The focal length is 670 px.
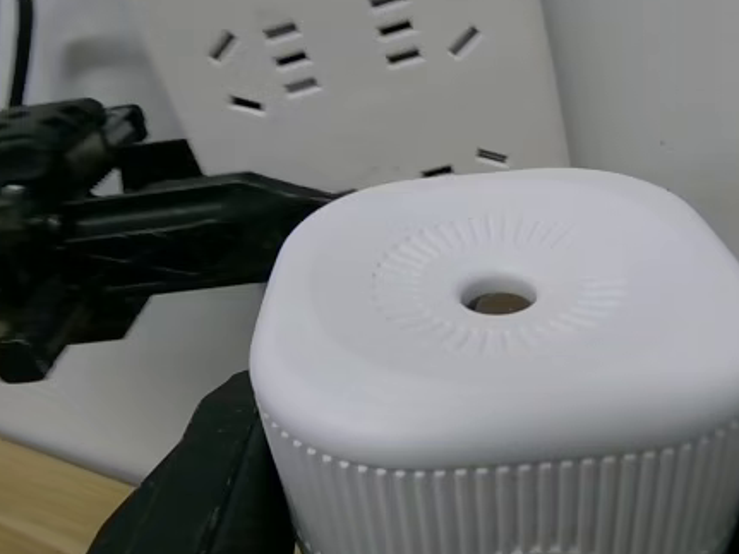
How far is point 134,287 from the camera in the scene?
161 millimetres

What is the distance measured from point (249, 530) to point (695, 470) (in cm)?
4.4

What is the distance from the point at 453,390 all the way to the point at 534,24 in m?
0.116

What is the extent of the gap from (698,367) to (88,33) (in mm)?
243

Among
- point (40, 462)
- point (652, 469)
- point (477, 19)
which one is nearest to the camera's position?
point (652, 469)

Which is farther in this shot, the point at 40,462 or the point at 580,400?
the point at 40,462

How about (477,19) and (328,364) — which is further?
(477,19)

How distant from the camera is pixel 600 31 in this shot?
0.551 feet

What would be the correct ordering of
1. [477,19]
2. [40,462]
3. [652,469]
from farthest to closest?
[40,462] → [477,19] → [652,469]

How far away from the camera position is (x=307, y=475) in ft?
0.215

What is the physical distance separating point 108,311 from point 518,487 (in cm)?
13.2

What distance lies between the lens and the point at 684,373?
0.059 m

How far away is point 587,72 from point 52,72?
0.653ft

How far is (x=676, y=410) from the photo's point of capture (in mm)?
57

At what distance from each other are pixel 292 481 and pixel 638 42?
0.147 metres

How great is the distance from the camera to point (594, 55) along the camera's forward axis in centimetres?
17.2

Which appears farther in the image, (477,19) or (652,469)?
(477,19)

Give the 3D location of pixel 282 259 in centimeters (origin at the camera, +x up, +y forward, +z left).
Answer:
(0.2, 8.6, 1.1)

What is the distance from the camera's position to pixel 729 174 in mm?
172

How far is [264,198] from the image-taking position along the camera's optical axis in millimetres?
151

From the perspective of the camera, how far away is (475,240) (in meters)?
0.085

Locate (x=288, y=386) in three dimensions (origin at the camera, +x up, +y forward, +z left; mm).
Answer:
(-11, 65, 8)

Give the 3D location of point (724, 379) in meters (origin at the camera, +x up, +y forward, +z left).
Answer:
(-0.010, 0.058, -0.033)
